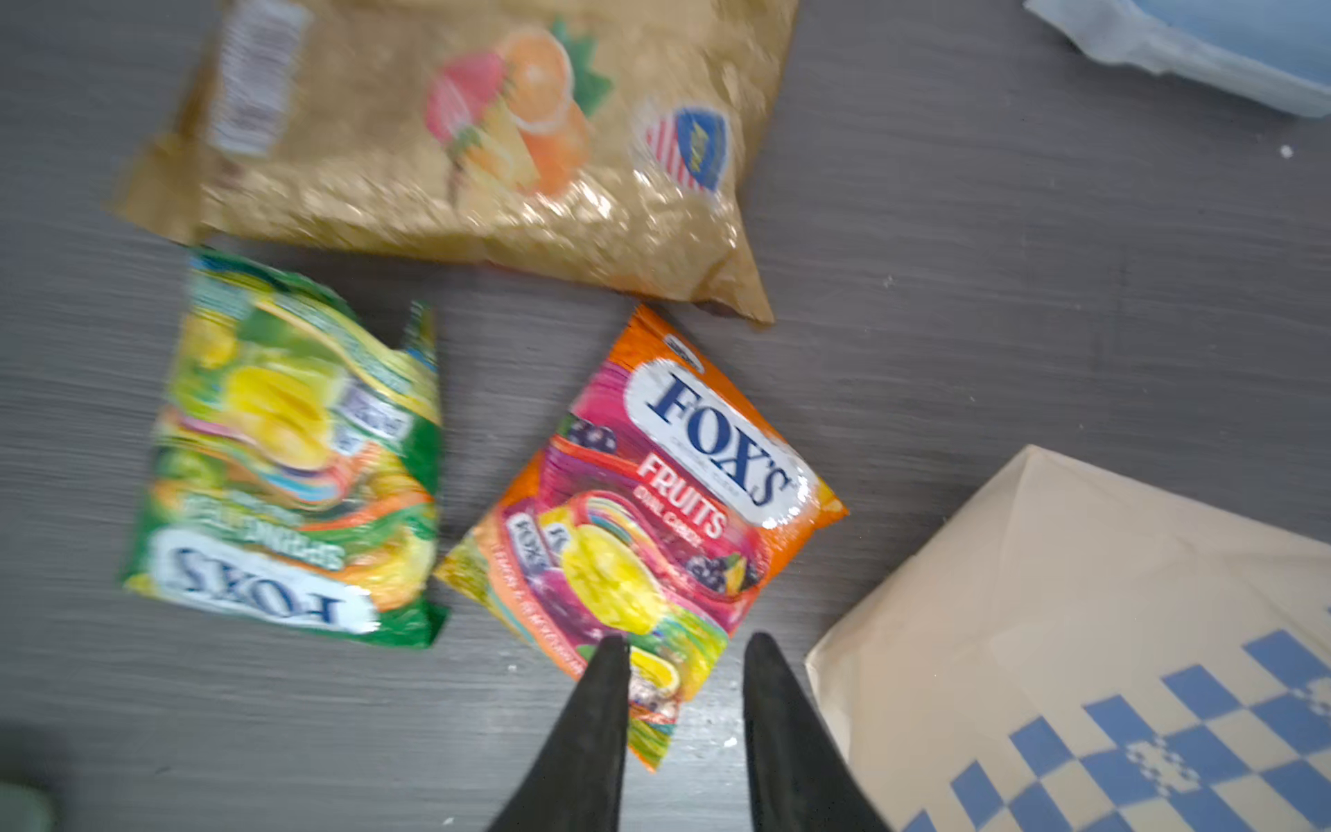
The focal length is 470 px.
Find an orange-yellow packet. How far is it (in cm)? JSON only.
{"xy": [663, 507], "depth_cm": 20.0}
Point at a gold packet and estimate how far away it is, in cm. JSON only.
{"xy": [538, 136], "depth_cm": 16.9}
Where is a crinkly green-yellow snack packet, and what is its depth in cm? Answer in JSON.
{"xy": [288, 530], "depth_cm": 18.8}
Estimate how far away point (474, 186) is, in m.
0.174
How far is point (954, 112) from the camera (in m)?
0.254
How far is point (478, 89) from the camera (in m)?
0.170
